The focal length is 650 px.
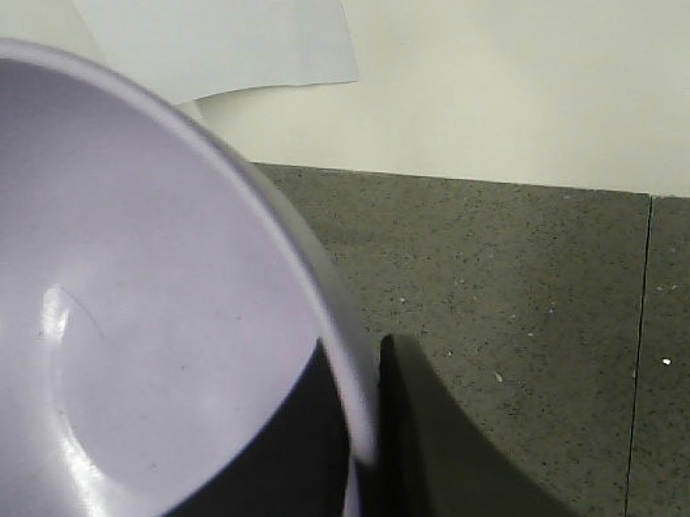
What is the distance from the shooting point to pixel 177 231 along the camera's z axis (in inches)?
5.55

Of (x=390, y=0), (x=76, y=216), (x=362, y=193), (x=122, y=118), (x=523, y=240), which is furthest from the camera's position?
(x=362, y=193)

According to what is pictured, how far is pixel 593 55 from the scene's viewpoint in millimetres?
455

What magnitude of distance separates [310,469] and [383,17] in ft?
1.554

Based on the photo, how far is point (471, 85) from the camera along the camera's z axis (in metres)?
0.518

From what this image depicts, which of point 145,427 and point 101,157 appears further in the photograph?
point 145,427

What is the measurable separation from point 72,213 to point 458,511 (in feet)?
0.374

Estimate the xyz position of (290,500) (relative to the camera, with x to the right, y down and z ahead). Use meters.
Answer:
(-0.006, 0.025, 0.069)

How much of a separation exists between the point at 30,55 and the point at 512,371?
40.7cm

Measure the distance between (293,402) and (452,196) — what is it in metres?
0.501

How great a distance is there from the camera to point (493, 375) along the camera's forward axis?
463 millimetres

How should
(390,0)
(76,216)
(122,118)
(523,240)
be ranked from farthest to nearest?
(523,240)
(390,0)
(76,216)
(122,118)

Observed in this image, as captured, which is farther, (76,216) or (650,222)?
(650,222)

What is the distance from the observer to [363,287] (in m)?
0.538

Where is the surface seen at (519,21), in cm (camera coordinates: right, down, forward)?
(12.5, -17.0, 45.6)

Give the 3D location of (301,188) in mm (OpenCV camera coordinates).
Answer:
(-42, -68, 632)

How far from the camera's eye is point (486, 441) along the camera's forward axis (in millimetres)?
84

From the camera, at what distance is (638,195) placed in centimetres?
52.9

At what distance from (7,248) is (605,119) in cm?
45.3

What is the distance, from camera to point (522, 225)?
53.9 centimetres

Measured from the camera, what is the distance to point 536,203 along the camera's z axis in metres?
0.551

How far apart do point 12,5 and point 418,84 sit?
0.439 metres

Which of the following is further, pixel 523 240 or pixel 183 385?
pixel 523 240
